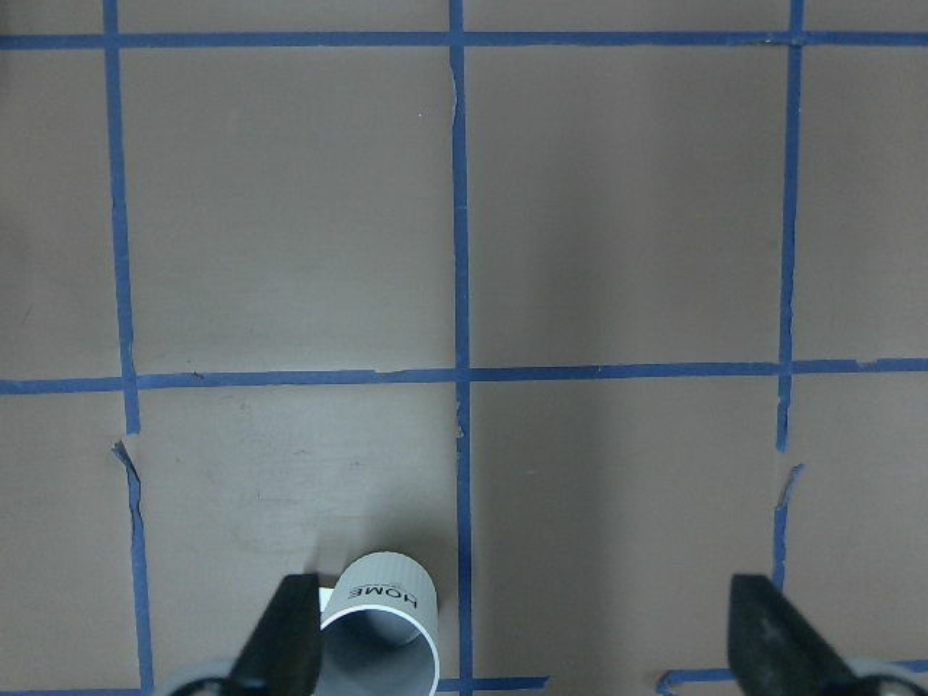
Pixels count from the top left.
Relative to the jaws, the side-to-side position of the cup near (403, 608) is 2in left.
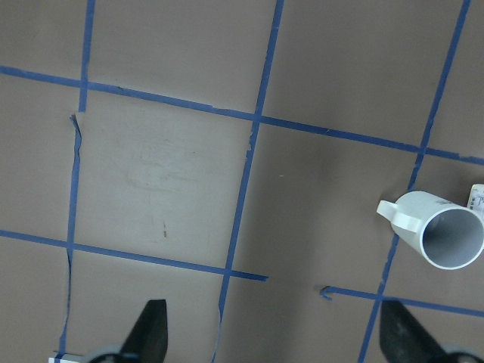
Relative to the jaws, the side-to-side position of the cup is 11in right.
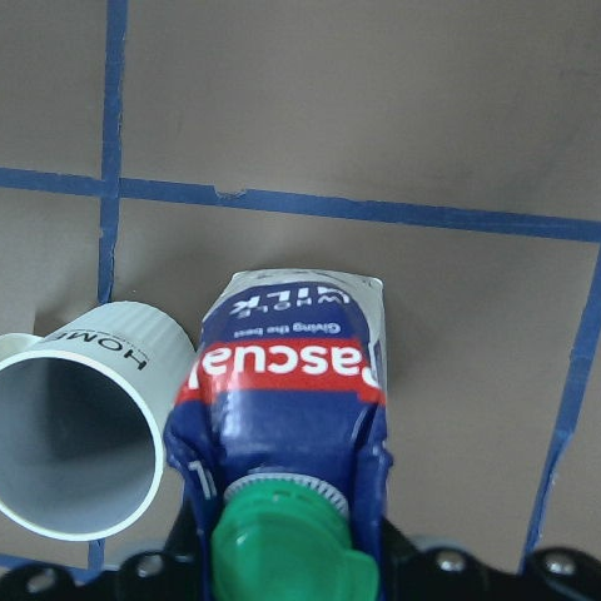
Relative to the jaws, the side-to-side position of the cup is 4in left.
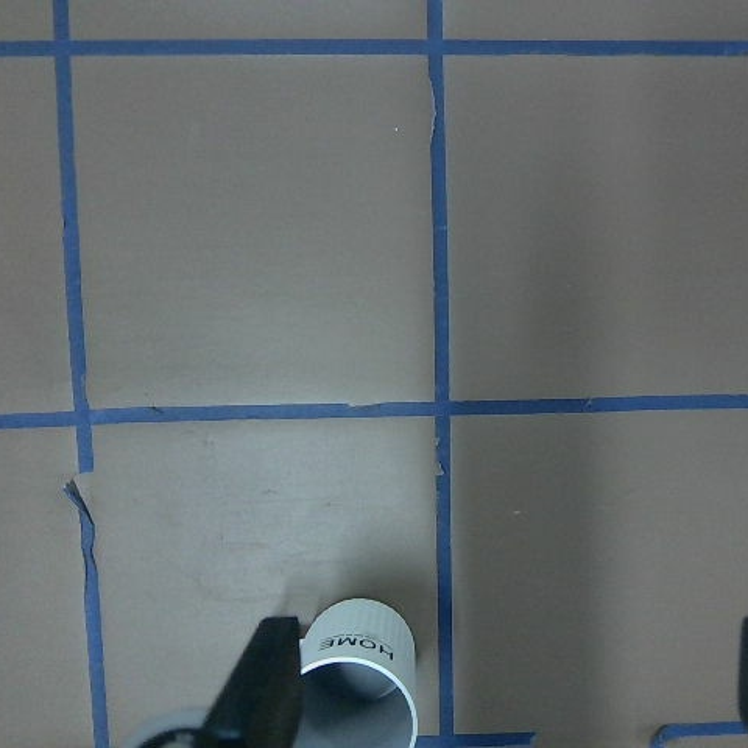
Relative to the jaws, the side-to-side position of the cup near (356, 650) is 3in left.
